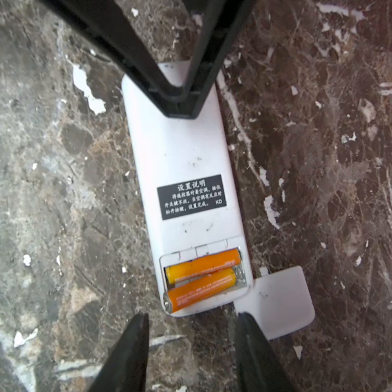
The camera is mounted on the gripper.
Suppose you drive the end effector forward by 3.1 cm. Would you still come up short of the detached cover at pixel (276,303)? Reply YES or NO.
YES
lateral delta fingertips to the detached cover at pixel (276,303)
Use cm. Tell me briefly.
Something like 5.6 cm right.
What planar move lines the claw up with the remote control at pixel (187,153), no forward motion? Use cm. Tell me briefly.
Needs 0.1 cm right and 3.2 cm up to point at the remote control at pixel (187,153).
In the approach direction, what's the distance between the fingertips and the remote control at pixel (187,153)? Use cm. Tell me briefly.
7.6 cm more.
Would you say the batteries at pixel (201,276) is less than 14 cm from the gripper's fingertips? Reply YES or NO.
YES
